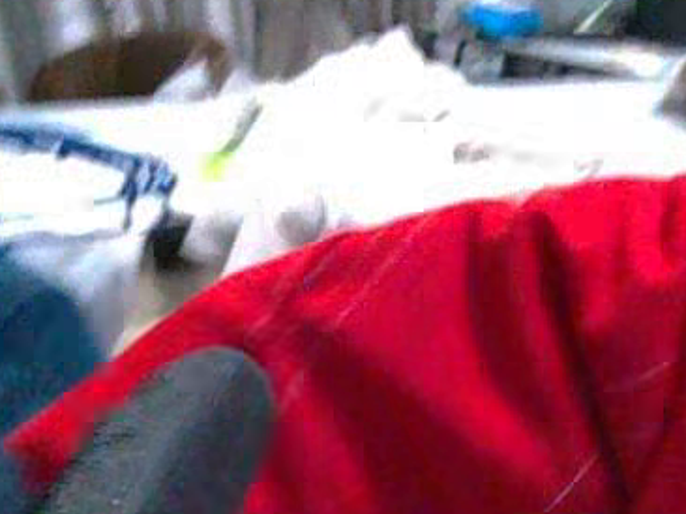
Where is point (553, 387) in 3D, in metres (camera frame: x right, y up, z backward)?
(0.057, -0.035, -0.199)

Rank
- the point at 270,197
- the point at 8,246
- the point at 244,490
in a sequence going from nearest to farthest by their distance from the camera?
the point at 244,490, the point at 8,246, the point at 270,197

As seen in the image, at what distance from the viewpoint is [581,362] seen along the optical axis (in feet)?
0.655

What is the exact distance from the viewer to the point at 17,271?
494 millimetres

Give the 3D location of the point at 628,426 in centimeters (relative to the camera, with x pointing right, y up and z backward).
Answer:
(7.8, -4.6, -19.7)

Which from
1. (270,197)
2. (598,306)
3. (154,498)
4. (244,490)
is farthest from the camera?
(270,197)

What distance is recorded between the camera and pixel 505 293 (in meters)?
0.200

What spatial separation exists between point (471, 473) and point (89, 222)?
490 millimetres

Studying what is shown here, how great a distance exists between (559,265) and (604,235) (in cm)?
1.4

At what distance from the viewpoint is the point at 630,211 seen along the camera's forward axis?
0.652ft

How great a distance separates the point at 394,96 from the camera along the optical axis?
0.834 m

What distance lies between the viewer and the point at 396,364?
0.203m

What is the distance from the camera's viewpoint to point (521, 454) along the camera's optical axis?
20.1cm

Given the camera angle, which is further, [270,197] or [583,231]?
[270,197]

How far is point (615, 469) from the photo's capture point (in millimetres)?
202

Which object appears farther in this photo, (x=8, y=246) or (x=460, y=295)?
(x=8, y=246)

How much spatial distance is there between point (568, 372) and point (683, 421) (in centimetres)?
3.3

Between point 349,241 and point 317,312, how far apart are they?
2.1 centimetres

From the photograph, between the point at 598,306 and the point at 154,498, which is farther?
the point at 598,306

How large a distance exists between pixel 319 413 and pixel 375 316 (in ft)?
0.108

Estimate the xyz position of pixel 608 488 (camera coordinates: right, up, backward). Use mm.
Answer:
(74, -65, -202)

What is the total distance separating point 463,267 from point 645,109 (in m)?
1.030

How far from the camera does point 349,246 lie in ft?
0.688
